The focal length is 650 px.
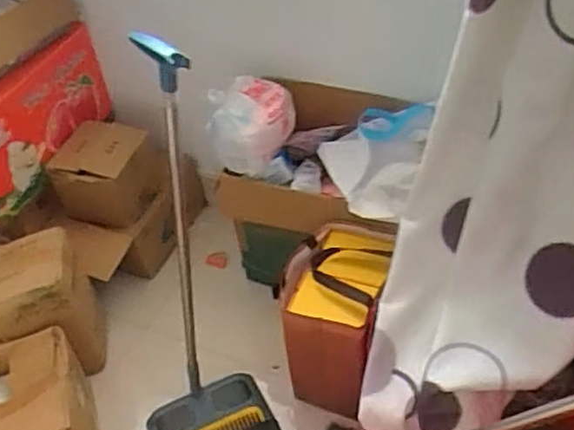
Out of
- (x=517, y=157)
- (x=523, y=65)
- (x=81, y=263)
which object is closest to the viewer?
(x=523, y=65)

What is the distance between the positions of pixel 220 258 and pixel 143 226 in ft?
0.668

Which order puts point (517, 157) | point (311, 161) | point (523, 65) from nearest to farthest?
point (523, 65) < point (517, 157) < point (311, 161)

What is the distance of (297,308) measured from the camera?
3.655 ft

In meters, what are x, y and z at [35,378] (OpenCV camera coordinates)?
(-0.461, 0.299, 1.178)

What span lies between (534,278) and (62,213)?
1001mm

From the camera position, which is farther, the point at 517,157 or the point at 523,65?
the point at 517,157

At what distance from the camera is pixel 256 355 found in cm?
137.0

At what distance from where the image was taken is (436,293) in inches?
38.33

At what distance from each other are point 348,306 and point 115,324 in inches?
24.47

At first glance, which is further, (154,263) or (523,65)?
(154,263)

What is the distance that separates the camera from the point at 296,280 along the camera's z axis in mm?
1151

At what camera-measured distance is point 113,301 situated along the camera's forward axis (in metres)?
1.465

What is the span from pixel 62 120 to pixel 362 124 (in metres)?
0.706

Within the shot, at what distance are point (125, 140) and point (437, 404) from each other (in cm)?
86.6

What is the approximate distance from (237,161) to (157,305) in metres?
0.425

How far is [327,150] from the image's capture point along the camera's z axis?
1.243m

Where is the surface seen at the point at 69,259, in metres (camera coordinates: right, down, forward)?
(-0.425, 0.087, 1.257)

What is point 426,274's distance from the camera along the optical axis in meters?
0.978

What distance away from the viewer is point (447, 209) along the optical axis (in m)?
0.948

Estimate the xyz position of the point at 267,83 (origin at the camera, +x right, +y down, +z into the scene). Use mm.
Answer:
(-39, -251, 1233)

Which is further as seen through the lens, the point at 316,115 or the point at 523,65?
the point at 316,115

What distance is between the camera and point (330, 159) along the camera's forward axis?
48.82 inches
